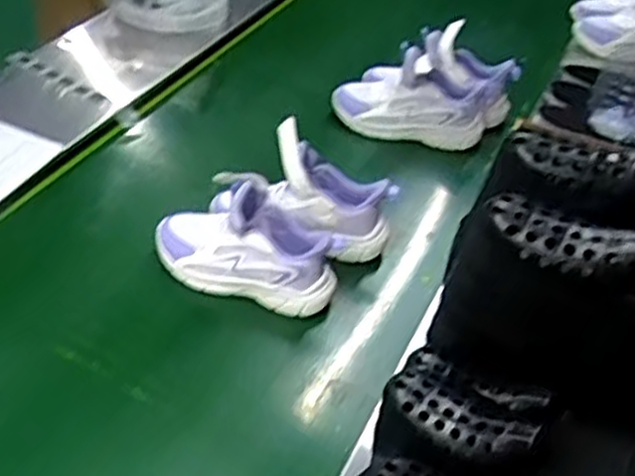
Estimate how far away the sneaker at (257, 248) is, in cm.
86.9
